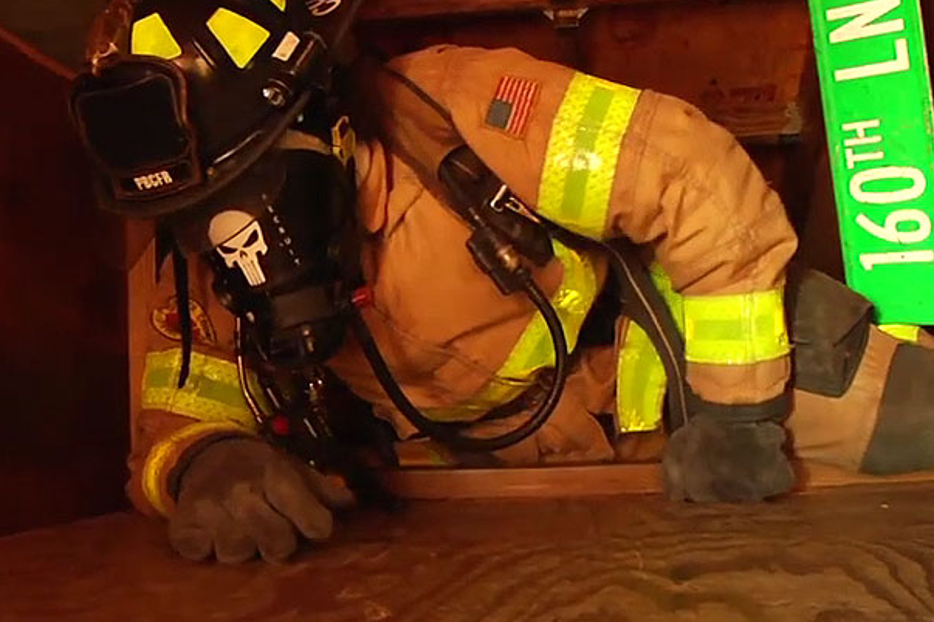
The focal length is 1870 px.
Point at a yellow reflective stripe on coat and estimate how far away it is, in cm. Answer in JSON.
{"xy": [533, 341], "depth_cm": 188.6}
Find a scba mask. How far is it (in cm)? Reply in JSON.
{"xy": [285, 248], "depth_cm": 168.8}
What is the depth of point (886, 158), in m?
1.839
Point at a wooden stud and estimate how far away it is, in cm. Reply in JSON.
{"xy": [143, 231], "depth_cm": 206.5}
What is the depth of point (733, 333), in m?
1.738
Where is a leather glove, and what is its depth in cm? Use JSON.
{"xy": [250, 503], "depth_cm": 162.6}
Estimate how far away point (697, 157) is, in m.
1.712
